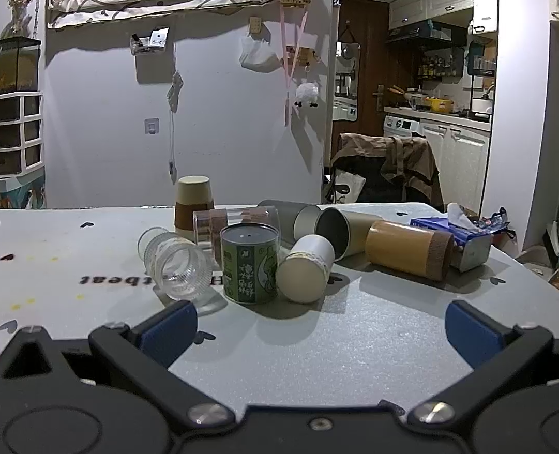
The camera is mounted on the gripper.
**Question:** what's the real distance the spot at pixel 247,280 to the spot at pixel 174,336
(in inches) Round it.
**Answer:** 13 inches

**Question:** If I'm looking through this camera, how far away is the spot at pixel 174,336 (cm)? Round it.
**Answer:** 12 centimetres

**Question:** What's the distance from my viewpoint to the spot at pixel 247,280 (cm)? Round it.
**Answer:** 46 centimetres

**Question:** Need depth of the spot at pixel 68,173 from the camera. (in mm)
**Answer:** 1325 millimetres

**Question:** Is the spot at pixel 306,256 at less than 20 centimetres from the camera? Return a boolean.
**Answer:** false

